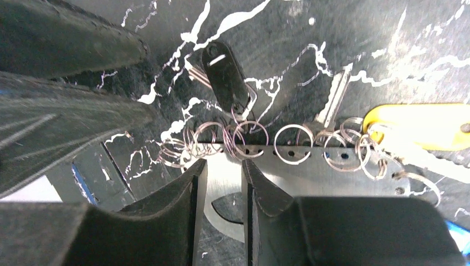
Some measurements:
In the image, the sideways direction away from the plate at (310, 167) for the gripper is left.
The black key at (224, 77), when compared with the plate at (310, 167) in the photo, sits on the left.
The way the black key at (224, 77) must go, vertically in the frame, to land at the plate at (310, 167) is down.
